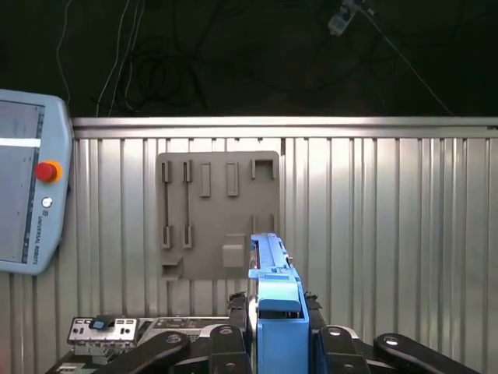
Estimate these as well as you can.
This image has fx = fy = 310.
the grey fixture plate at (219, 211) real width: 0.206 metres
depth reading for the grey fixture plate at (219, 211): 0.525 metres
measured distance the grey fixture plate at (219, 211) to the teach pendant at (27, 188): 0.315 metres
